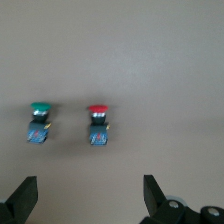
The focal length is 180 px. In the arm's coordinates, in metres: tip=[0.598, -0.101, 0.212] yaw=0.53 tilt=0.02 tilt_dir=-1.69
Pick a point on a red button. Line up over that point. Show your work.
Red button: pixel (99, 122)
Where the gripper would land: (96, 129)
Gap right in the picture ≈ 0.004 m
Gap up in the picture ≈ 0.014 m
Picture right, in the arm's axes = (cos(yaw), sin(yaw)) = (cos(0.53), sin(0.53)) = (0.863, 0.506)
Picture up, in the arm's axes = (-sin(yaw), cos(yaw)) = (-0.506, 0.863)
Move = gap right * picture right + gap up * picture up = 0.004 * (0.863, 0.506) + 0.014 * (-0.506, 0.863) = (-0.004, 0.014) m
Goal = tip + move = (0.598, -0.101) + (-0.004, 0.014) = (0.594, -0.087) m
Distance to move = sqrt((-0.004)^2 + 0.014^2) = 0.015 m
Lined up to begin with (within 0.02 m)? 0.015 < 0.02, so yes
